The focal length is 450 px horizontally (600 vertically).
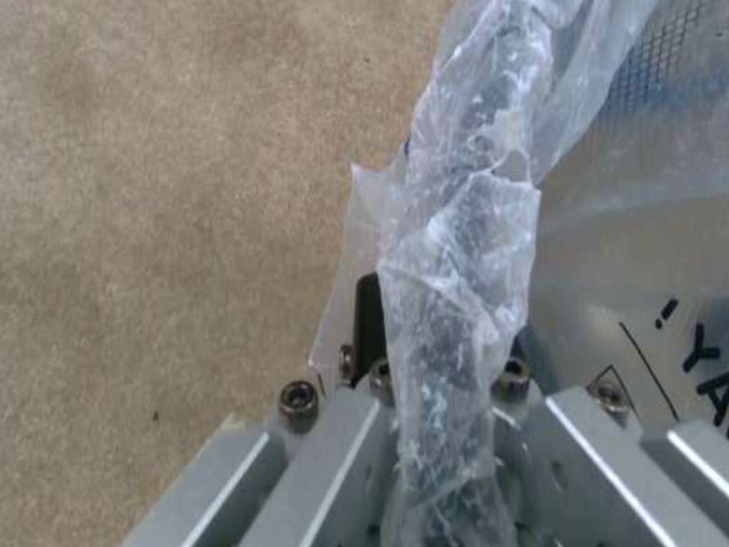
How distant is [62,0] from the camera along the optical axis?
17.97 inches

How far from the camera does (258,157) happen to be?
43.6 centimetres

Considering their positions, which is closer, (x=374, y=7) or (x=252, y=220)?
(x=252, y=220)

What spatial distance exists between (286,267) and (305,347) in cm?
5.8

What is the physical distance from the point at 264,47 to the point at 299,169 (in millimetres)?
122

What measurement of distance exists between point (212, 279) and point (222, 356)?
0.053m

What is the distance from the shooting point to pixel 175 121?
1.419ft

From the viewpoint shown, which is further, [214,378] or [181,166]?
[181,166]

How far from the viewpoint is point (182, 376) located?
357mm

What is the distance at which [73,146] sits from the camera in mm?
406

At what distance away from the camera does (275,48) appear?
19.07 inches

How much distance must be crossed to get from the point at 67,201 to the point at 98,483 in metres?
0.181

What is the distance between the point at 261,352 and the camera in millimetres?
374

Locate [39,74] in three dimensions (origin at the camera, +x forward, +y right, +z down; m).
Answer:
(0.424, -0.302, -0.138)

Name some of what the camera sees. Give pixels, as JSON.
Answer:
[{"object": "clear lettered bag", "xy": [675, 166]}]

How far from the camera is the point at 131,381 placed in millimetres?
349

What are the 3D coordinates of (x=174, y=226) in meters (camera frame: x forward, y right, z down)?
(0.397, -0.165, -0.031)

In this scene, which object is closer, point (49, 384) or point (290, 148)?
point (49, 384)
